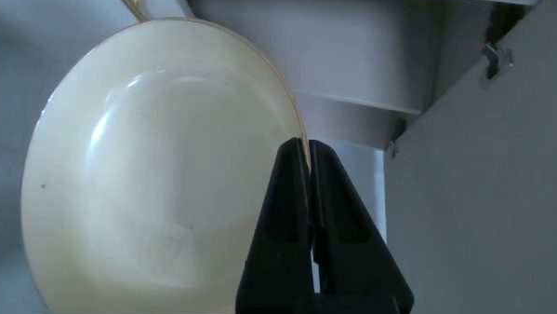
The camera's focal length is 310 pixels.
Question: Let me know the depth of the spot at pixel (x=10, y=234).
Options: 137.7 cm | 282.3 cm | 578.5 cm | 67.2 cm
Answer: 67.2 cm

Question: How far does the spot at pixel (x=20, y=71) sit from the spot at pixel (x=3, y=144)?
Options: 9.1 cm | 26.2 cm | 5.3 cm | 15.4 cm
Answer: 15.4 cm

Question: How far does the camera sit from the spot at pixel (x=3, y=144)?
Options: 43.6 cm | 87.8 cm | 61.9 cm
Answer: 61.9 cm

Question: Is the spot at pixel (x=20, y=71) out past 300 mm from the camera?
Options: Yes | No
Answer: Yes

